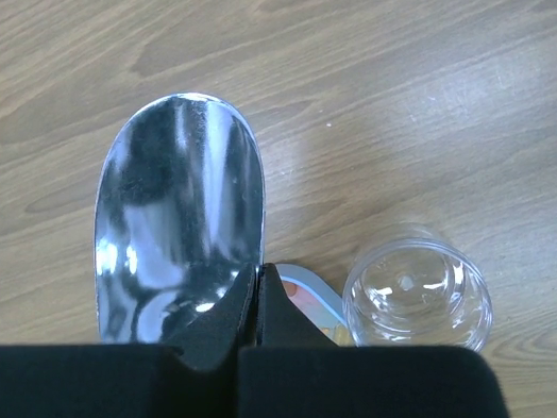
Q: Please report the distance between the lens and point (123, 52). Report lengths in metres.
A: 0.320 m.
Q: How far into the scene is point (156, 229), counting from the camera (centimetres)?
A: 13.5 cm.
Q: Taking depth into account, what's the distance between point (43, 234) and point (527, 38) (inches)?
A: 15.5 in.
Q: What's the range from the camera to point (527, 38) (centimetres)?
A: 26.1 cm.
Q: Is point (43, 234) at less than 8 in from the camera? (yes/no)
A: No.
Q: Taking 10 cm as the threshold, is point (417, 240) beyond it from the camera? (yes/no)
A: Yes.
